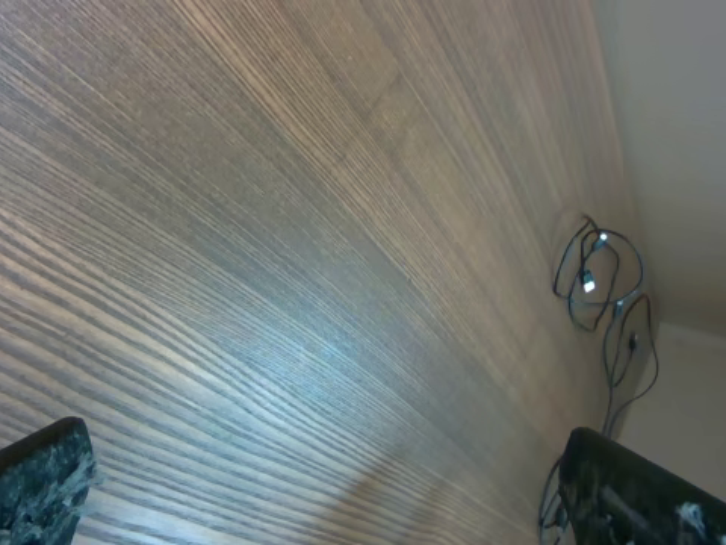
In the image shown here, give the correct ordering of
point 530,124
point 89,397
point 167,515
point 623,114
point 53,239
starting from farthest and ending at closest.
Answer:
point 623,114 > point 530,124 > point 167,515 > point 89,397 > point 53,239

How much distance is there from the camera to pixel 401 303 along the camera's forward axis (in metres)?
0.39

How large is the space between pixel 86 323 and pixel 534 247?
1.509 feet

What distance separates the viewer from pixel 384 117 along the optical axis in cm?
33.8

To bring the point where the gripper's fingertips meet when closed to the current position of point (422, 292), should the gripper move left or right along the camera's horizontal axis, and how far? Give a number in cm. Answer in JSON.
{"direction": "right", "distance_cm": 5.6}

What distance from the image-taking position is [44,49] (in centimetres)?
18.8

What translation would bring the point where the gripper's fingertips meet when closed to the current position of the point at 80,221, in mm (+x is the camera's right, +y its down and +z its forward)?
(-119, -57, 115)

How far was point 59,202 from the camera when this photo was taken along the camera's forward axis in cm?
20.3

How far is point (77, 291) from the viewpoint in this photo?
0.21 meters

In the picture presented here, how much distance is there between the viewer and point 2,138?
0.18m

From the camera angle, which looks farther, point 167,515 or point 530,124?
point 530,124

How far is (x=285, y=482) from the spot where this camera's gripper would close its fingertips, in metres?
0.27

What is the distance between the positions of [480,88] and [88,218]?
32.4 centimetres

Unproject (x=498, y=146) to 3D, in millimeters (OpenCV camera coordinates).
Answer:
(122, -115, 453)

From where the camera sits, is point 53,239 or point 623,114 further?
point 623,114

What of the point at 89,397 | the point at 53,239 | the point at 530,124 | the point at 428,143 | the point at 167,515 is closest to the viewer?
the point at 53,239

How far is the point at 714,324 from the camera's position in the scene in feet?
3.21

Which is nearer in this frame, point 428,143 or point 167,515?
point 167,515

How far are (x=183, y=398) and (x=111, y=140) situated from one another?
14.1 cm

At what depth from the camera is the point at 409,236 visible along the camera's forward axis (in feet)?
1.26

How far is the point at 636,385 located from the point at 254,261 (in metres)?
0.99

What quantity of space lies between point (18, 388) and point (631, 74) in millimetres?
680

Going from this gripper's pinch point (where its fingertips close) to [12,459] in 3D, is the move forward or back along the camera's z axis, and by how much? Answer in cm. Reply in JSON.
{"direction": "back", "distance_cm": 2.5}

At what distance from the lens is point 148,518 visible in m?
0.26

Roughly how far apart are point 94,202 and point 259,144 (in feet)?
0.31

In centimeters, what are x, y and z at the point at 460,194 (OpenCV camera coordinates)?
(8.2, -6.6, 42.4)

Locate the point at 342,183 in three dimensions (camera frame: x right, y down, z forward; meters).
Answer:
(-0.014, -0.058, 0.321)
